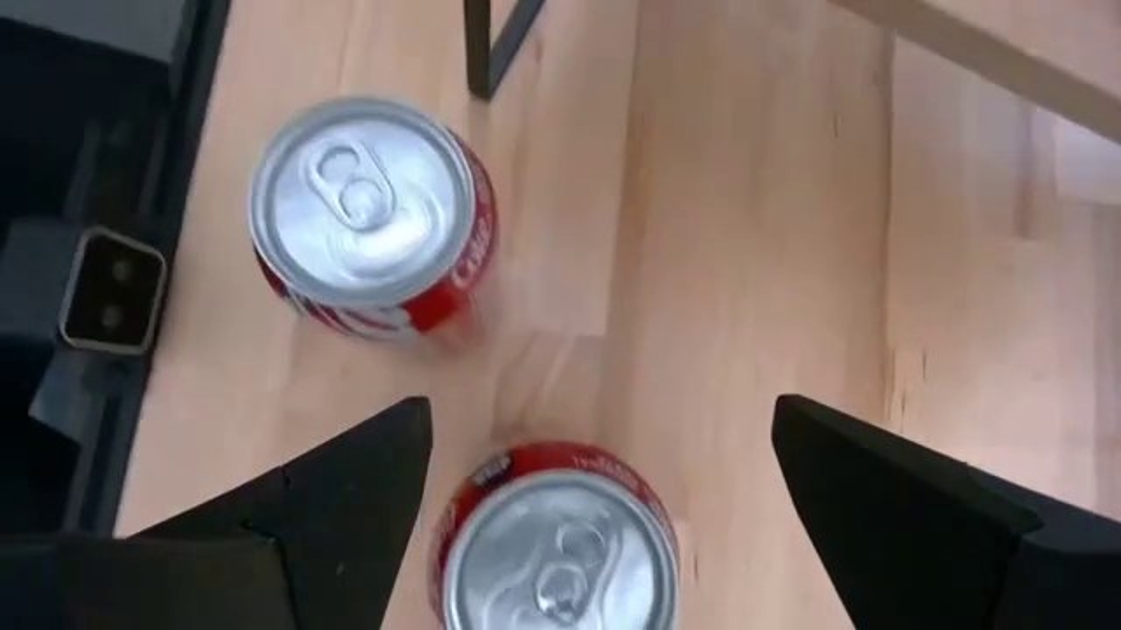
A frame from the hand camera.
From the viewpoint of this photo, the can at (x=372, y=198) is 5.4 in away.
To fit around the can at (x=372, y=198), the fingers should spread 2.3 in.
